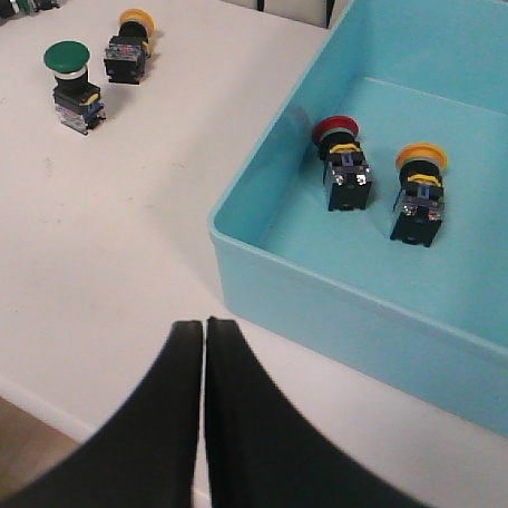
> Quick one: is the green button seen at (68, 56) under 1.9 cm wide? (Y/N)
N
